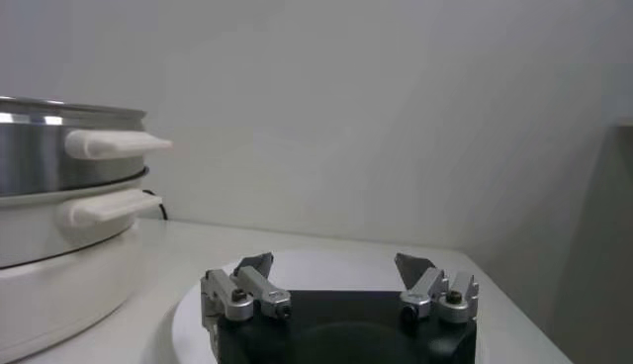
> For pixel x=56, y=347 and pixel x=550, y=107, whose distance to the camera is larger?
pixel x=550, y=107
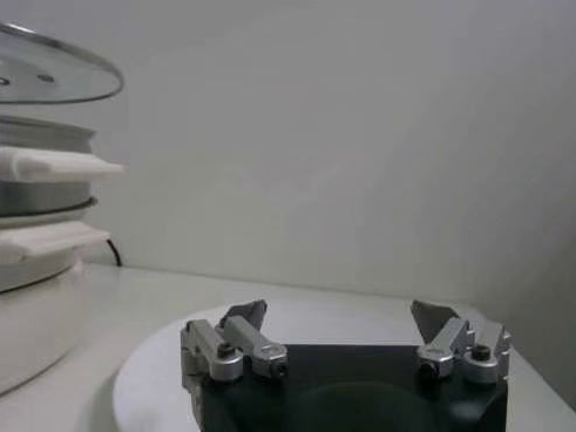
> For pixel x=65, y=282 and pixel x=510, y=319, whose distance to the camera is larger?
pixel x=510, y=319
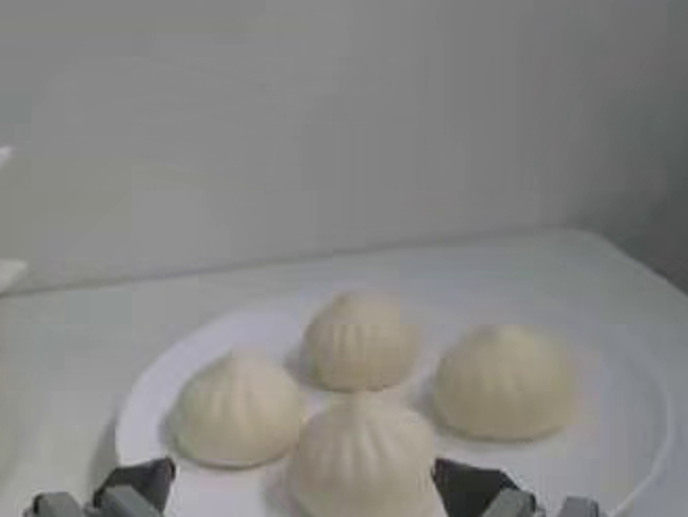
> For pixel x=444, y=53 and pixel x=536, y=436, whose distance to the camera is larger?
pixel x=444, y=53
